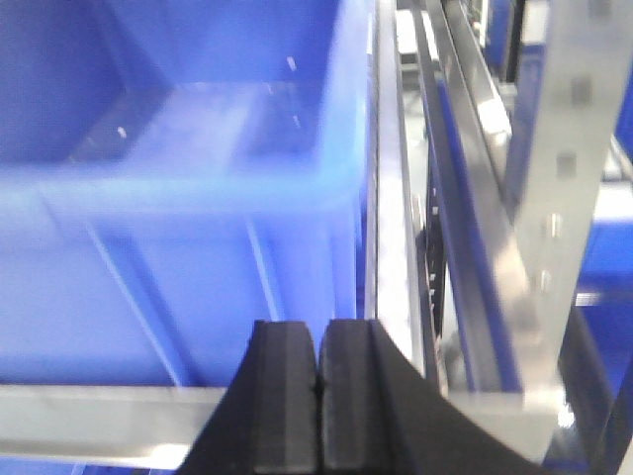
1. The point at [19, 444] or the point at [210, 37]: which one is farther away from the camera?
The point at [210, 37] is deeper.
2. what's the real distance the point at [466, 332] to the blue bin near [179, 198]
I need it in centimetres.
I'd say 25.4 cm.
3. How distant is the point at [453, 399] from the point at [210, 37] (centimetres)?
I get 51.1 cm.
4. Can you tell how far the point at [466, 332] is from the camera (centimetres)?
35.5 cm, roughly.
